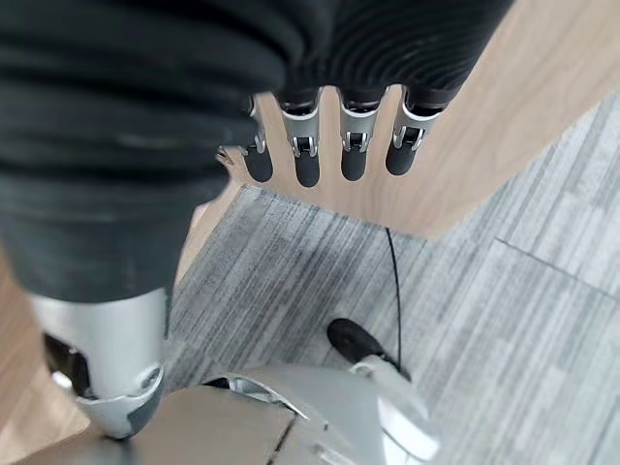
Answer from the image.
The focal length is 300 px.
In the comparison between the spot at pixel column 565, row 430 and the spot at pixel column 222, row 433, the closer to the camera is the spot at pixel column 222, row 433.
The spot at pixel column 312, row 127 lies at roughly 14 centimeters from the camera.
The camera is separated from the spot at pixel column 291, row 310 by 63 centimeters.
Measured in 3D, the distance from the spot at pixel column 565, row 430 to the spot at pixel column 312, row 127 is 75 centimeters.
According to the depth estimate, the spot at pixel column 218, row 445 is 12 centimeters from the camera.
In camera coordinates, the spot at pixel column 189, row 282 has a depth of 66 centimeters.
